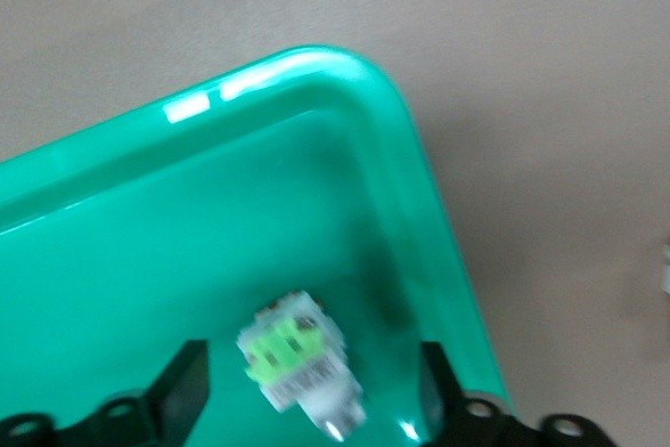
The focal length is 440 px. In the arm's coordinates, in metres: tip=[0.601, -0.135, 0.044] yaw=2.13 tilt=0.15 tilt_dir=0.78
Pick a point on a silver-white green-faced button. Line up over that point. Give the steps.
Silver-white green-faced button: pixel (297, 363)
Where the gripper would land: (315, 325)
Offset right in the image ≈ -0.008 m
Offset up in the image ≈ -0.015 m
Image right, in the arm's axes = (cos(yaw), sin(yaw)) = (cos(2.13), sin(2.13)) = (-0.531, 0.848)
Image up, in the arm's axes = (-sin(yaw), cos(yaw)) = (-0.848, -0.531)
Move = offset right × image right + offset up × image up = -0.008 × (-0.531, 0.848) + (-0.015) × (-0.848, -0.531) = (0.017, 0.001) m
New position = tip + move = (0.601, -0.135) + (0.017, 0.001) = (0.618, -0.134) m
Length of the move = √(0.017² + 0.001²) = 0.017 m
Lined up before moving (within 0.02 m)? 0.017 < 0.02, so yes
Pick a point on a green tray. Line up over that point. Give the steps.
Green tray: pixel (145, 232)
Where the gripper would land: (315, 325)
Offset right in the image ≈ -0.075 m
Offset up in the image ≈ 0.036 m
Image right, in the arm's axes = (cos(yaw), sin(yaw)) = (cos(2.13), sin(2.13)) = (-0.531, 0.848)
Image up, in the arm's axes = (-sin(yaw), cos(yaw)) = (-0.848, -0.531)
Move = offset right × image right + offset up × image up = -0.075 × (-0.531, 0.848) + 0.036 × (-0.848, -0.531) = (0.009, -0.083) m
New position = tip + move = (0.601, -0.135) + (0.009, -0.083) = (0.610, -0.218) m
Length of the move = √(0.009² + (-0.083)²) = 0.083 m
Lined up before moving (within 0.02 m)? 0.083 ≥ 0.02, so no
